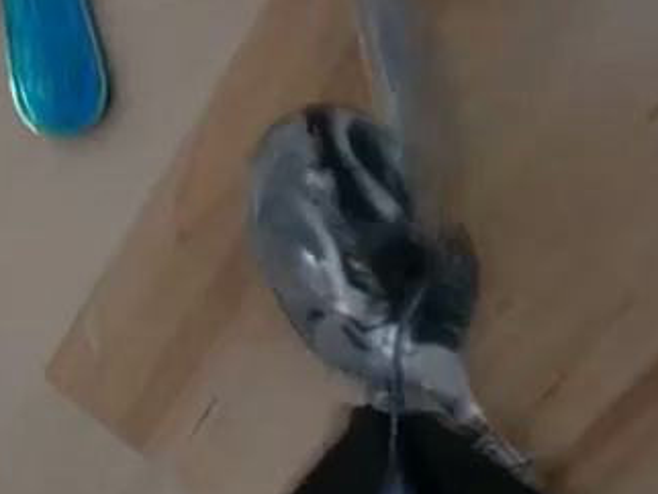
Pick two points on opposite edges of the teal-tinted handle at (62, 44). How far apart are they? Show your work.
True span ≈ 1.7 cm
Endpoints: (6, 52), (97, 40)
Span in the image = sqrt((97 - 6)^2 + (52 - 40)^2) = 92 px
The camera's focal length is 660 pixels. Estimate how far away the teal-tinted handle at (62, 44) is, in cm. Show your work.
Depth = focal length * true span / span in the image = 660 * 1.7 / 92 = 12.2 cm
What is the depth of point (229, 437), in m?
0.14
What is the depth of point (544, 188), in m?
0.11
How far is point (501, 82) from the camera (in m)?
0.11
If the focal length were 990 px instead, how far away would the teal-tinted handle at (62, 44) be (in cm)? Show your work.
Depth = focal length * true span / span in the image = 990 * 1.7 / 92 = 18.3 cm
